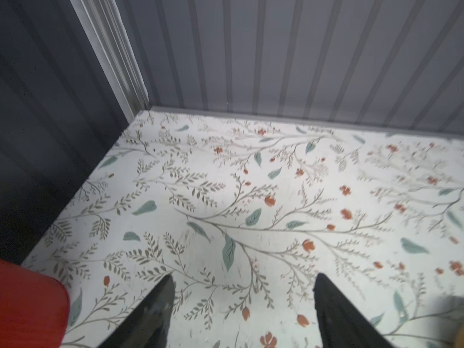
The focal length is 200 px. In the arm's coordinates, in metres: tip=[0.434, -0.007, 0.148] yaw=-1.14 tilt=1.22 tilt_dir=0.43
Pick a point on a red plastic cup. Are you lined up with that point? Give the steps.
Red plastic cup: pixel (15, 301)
Spot straight below the gripper: (239, 329)
Offset right in the image ≈ -0.175 m
Offset up in the image ≈ 0.010 m
Image right, in the arm's axes = (cos(yaw), sin(yaw)) = (cos(-1.14), sin(-1.14)) = (0.418, -0.909)
Image up, in the arm's axes = (-sin(yaw), cos(yaw)) = (0.909, 0.418)
Move = offset right × image right + offset up × image up = -0.175 × (0.418, -0.909) + 0.010 × (0.909, 0.418) = (-0.064, 0.163) m
Target = tip + move = (0.434, -0.007) + (-0.064, 0.163) = (0.370, 0.156) m
Distance to move = √((-0.064)² + 0.163²) = 0.175 m
Lined up (within 0.02 m)? 0.175 ≥ 0.02, so no
